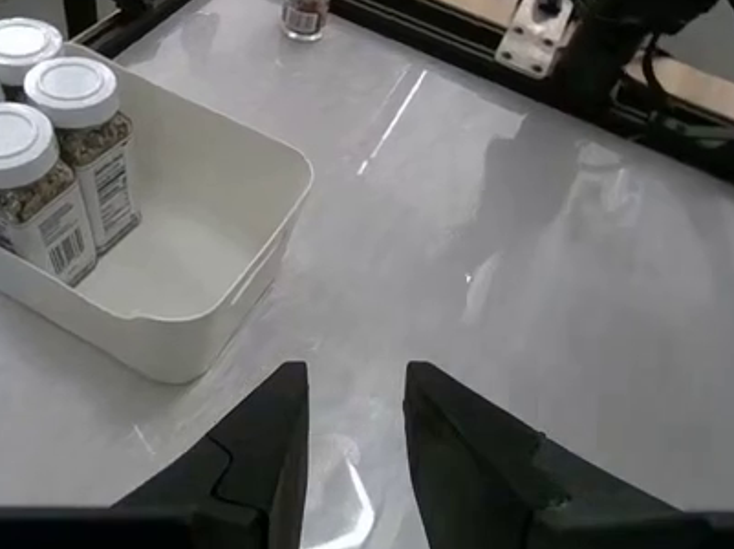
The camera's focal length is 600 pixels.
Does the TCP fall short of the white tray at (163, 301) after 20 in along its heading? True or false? false
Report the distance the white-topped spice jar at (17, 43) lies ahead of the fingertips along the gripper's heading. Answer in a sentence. To be level with the white-topped spice jar at (17, 43), the gripper must still advance 9.0 in.
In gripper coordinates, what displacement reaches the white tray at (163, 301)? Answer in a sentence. In the gripper's frame, the offset from the fingertips to the white tray at (163, 301) is 3.8 in to the left, 2.8 in down and 9.2 in forward.
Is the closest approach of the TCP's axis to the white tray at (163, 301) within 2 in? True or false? false
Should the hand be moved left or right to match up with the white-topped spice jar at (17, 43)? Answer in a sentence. To reach the white-topped spice jar at (17, 43), the hand has to go left.
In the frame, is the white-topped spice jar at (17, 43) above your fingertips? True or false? True.
